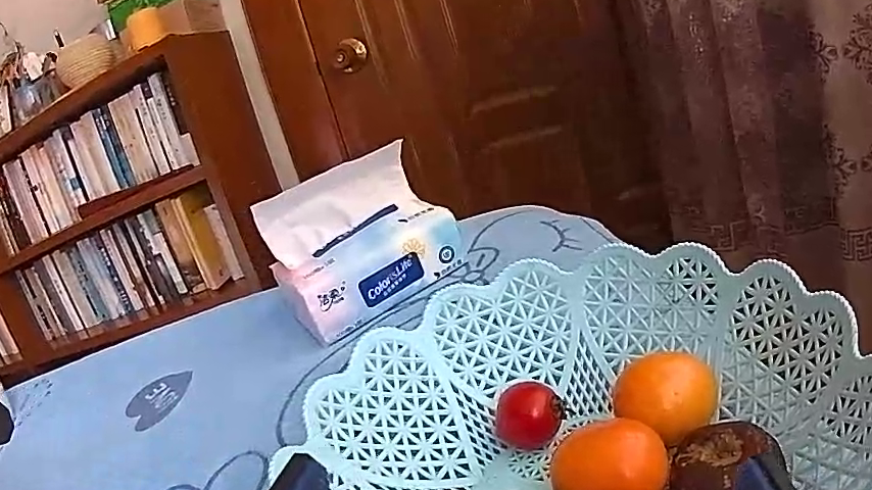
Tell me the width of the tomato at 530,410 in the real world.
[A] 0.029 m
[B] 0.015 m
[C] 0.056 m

A

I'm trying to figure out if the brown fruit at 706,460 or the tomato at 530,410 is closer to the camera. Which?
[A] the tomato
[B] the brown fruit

B

